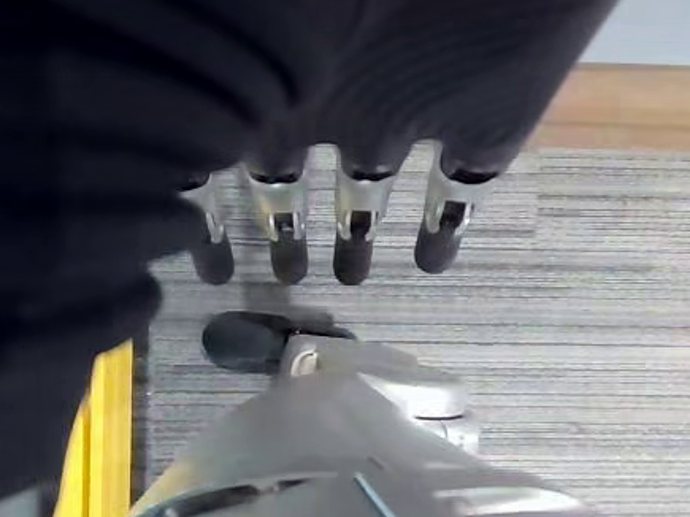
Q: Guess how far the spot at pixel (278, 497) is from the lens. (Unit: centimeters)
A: roughly 10.0 cm
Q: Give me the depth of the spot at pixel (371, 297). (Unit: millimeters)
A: roughly 599 mm
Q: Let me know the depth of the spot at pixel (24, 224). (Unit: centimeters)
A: roughly 5.2 cm
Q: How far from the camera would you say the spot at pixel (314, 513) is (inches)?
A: roughly 3.7 in
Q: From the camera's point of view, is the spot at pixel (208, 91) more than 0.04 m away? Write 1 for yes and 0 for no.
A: 1
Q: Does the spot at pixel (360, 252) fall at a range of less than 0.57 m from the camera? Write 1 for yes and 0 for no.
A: 1
